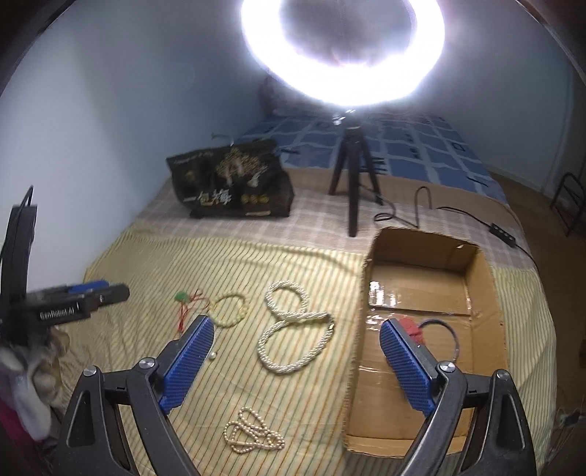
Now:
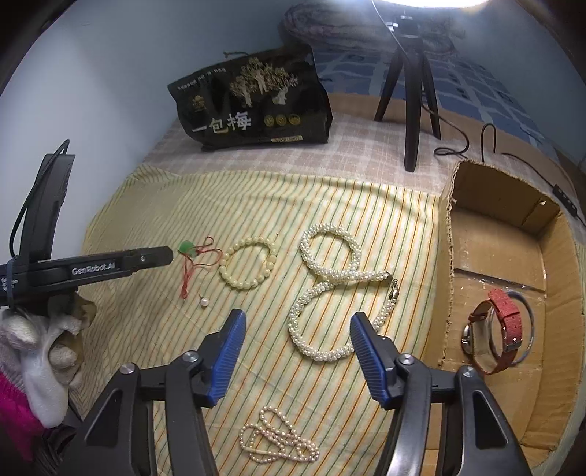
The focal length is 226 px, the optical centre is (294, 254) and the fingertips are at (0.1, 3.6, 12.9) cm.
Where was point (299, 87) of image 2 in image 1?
[267, 173]
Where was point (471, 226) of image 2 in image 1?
[395, 275]
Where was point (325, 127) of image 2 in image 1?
[287, 204]
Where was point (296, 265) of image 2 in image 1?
[263, 309]
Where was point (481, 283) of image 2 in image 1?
[401, 315]
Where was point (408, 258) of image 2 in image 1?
[343, 302]
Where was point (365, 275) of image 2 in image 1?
[311, 315]
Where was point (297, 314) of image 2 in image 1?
[263, 342]
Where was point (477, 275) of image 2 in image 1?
[398, 310]
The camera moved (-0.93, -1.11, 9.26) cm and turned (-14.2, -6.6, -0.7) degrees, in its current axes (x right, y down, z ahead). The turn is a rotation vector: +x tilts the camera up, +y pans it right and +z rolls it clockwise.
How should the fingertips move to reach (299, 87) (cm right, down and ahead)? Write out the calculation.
In image 1: (267, 173)
Lens distortion: too large to triangulate
Depth ≈ 22.4 cm
Right of the camera ≈ 0.5 cm
Down from the camera ≈ -20.8 cm
From the fingertips = (right, down, depth) − fingertips = (0.5, -20.8, 22.4) − (0.1, 3.6, 12.9) = (0.4, -24.4, 9.5) cm
Between the fingers? no
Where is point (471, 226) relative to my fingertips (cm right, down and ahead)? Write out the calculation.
In image 1: (395, 275)
Lens distortion: too large to triangulate
Depth ≈ 18.0 cm
Right of the camera ≈ 18.4 cm
Down from the camera ≈ -2.9 cm
From the fingertips = (right, down, depth) − fingertips = (18.4, -2.9, 18.0) − (0.1, 3.6, 12.9) = (18.3, -6.5, 5.1) cm
Between the fingers? no
